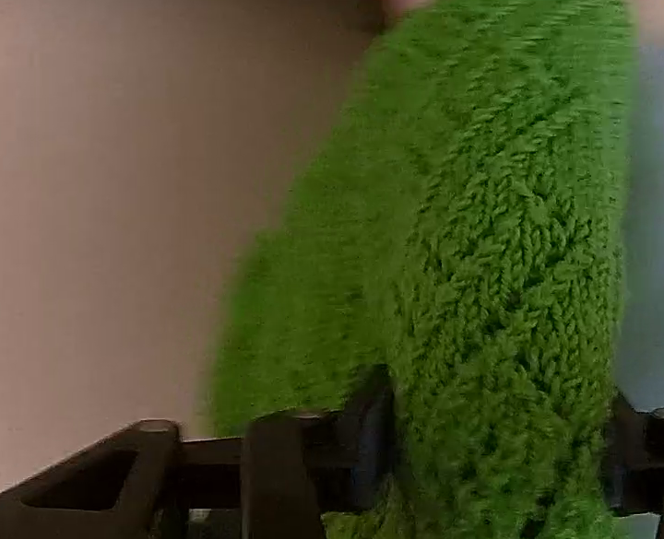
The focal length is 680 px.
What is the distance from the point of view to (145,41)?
1.389m

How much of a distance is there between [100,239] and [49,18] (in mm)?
488

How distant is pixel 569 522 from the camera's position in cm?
10.1

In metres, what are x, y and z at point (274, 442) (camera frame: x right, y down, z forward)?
(-0.008, 0.023, 0.092)

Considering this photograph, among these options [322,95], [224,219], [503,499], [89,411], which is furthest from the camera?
[322,95]

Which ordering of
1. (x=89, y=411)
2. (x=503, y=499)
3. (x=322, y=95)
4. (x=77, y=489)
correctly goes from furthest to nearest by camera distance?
(x=322, y=95), (x=89, y=411), (x=503, y=499), (x=77, y=489)

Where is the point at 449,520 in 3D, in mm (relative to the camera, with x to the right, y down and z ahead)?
(18, 41, 107)

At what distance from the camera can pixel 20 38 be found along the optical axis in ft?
4.081

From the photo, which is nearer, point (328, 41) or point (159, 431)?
point (159, 431)

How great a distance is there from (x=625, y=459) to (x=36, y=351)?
114.5 centimetres

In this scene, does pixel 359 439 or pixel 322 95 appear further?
pixel 322 95

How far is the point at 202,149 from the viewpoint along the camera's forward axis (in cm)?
137.0

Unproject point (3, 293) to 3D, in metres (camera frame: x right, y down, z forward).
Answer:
(-0.570, 0.047, 1.096)

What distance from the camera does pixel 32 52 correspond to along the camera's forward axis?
1250 millimetres

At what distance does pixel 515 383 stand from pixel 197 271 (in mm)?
1204

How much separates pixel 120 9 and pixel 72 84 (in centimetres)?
22.3

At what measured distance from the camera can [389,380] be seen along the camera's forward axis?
123 millimetres

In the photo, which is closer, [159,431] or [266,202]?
[159,431]

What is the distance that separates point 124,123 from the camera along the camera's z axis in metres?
1.306

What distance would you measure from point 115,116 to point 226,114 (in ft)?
0.796

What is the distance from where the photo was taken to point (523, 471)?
0.341ft

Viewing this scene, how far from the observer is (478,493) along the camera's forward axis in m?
0.105

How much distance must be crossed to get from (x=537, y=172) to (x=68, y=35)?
139.6 centimetres
